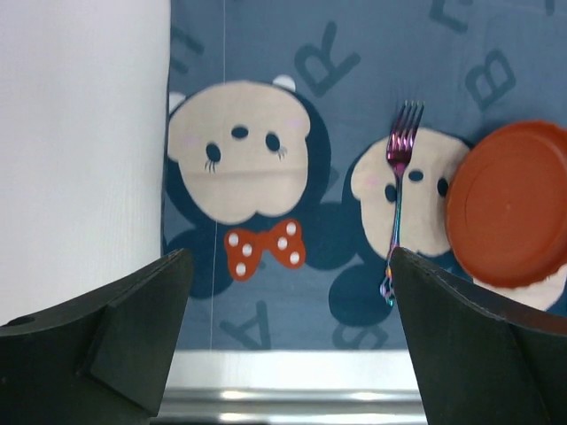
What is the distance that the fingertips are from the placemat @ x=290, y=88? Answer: Estimated at 0.216 meters.
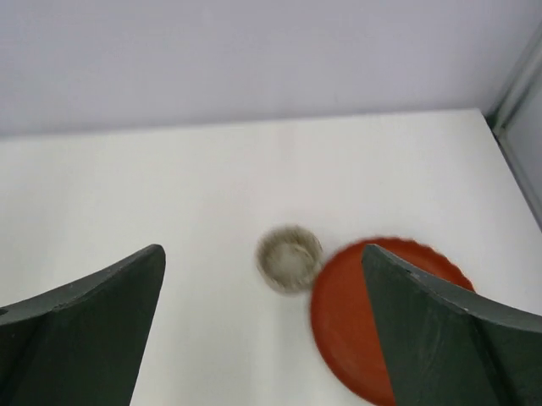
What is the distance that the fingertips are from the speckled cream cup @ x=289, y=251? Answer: Estimated at 0.251 meters.
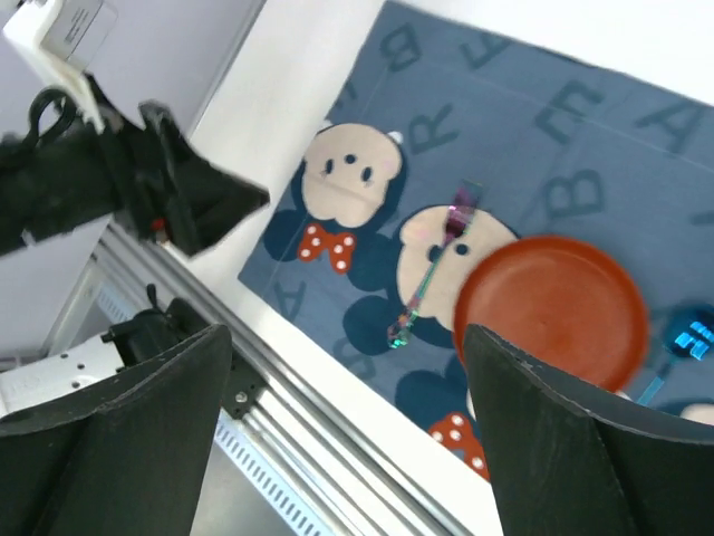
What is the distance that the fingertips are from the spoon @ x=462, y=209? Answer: Estimated at 0.362 meters.
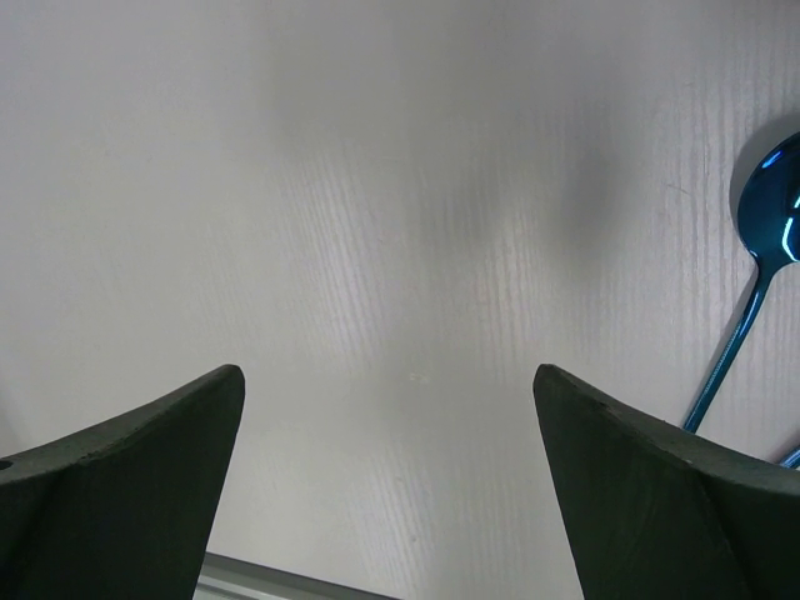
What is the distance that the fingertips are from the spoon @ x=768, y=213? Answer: Estimated at 0.144 meters.
